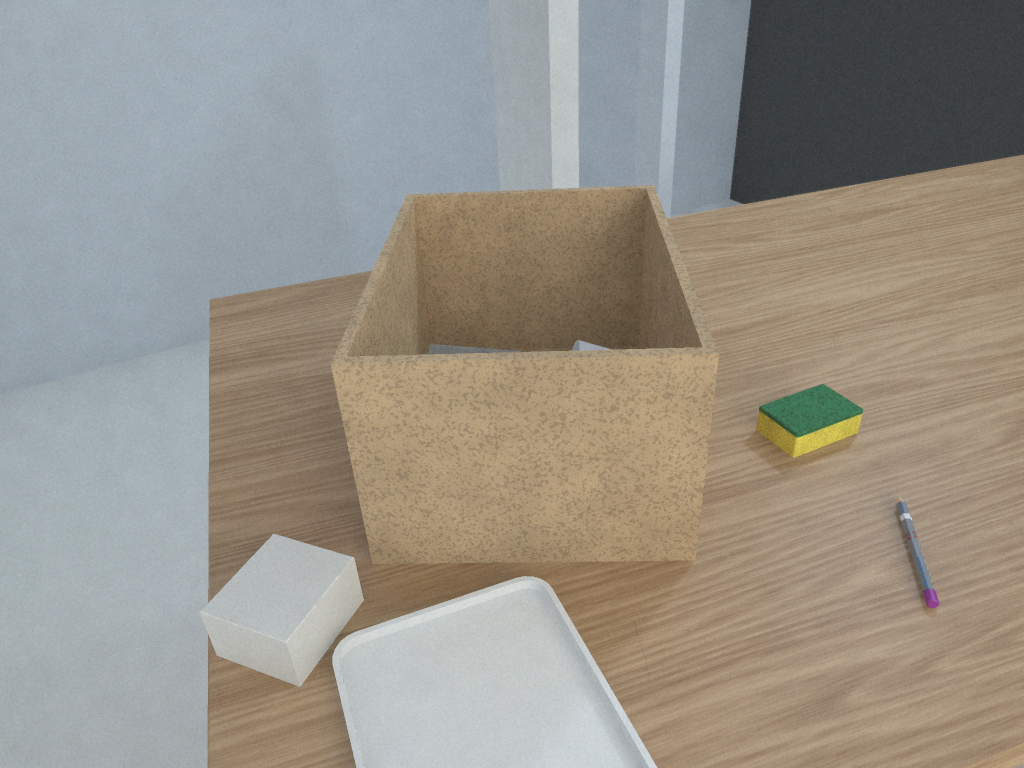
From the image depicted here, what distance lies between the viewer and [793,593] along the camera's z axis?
2.157 feet

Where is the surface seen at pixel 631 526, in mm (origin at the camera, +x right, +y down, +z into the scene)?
(106, 127, 675)

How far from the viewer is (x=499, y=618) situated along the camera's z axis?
2.121 ft

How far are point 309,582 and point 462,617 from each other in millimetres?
132

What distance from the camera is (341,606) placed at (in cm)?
64.0

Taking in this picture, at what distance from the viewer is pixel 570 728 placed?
55.8 centimetres

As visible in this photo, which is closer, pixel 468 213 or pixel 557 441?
pixel 557 441

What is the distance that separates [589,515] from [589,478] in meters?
0.042

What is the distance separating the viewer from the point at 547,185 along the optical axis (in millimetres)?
1783

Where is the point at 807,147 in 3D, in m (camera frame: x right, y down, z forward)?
(1.325, -1.061, 3.398)

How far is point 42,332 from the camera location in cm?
261.9

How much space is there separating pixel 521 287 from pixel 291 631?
0.539 m

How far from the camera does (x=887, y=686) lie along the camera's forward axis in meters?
0.578

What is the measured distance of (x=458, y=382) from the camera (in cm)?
59.8

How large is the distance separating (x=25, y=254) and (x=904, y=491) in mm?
2688

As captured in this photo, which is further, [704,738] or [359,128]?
[359,128]

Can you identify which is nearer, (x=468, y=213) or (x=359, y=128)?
(x=468, y=213)
